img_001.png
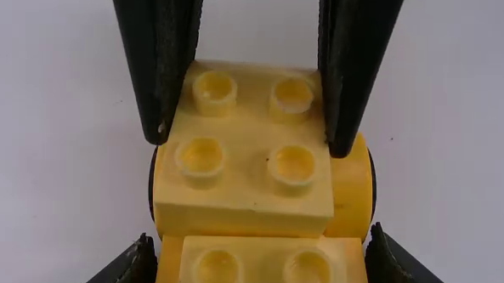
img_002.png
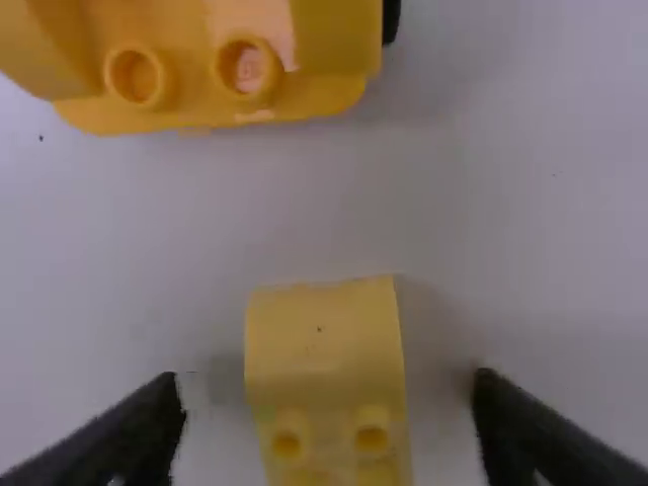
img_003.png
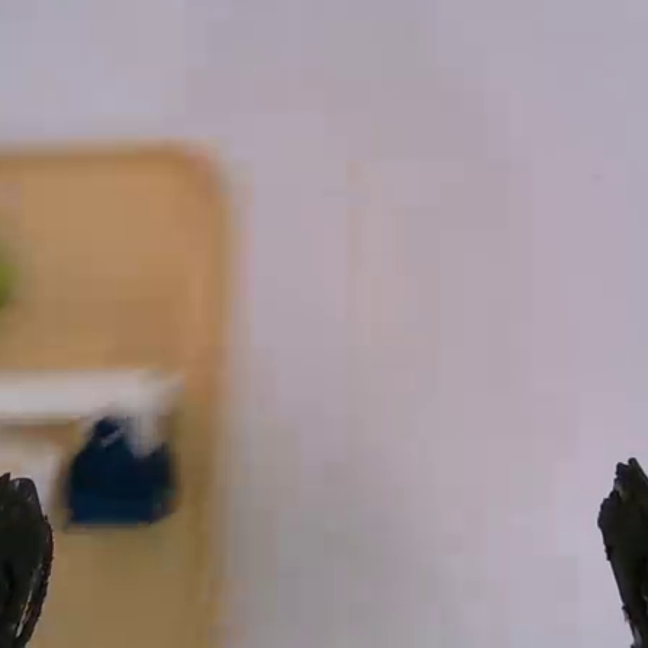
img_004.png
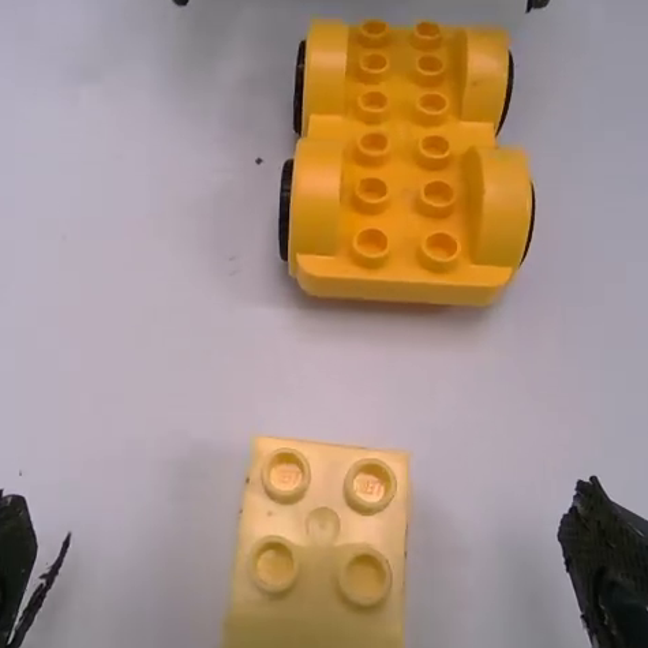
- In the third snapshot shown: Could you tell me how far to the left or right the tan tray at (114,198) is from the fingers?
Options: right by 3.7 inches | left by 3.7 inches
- left by 3.7 inches
